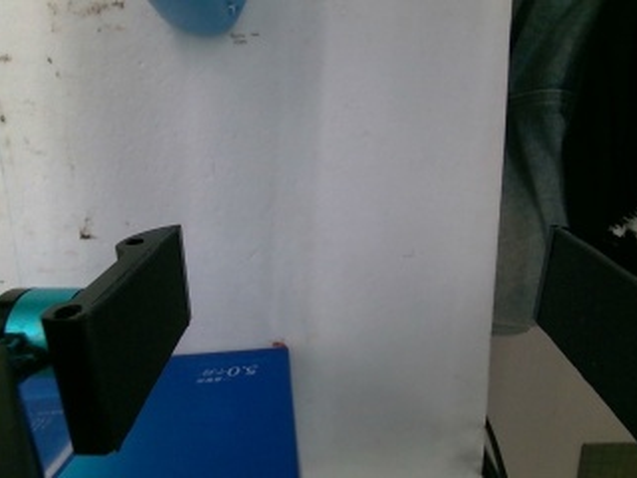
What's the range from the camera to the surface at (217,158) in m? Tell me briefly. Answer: I'd say 0.256 m.
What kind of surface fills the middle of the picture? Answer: A white, scuffed flat surface
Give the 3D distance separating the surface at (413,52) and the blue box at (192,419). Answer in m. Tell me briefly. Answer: It comes to 0.236 m.
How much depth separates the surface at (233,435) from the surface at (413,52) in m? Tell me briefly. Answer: Something like 0.060 m.
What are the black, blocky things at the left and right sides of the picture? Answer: Gripper jaws
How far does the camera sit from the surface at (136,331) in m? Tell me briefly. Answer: The surface at (136,331) sits about 0.077 m away.
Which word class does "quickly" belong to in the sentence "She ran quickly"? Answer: Adverb
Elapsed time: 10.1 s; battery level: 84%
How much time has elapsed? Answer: 10.1 s
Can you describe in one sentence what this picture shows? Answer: A gripper's two black jaws are seen above a scuffed white surface, with a flat blue item with white print at the lower left, part of a rounded blue object at the top, and denim-like fabric at the right.
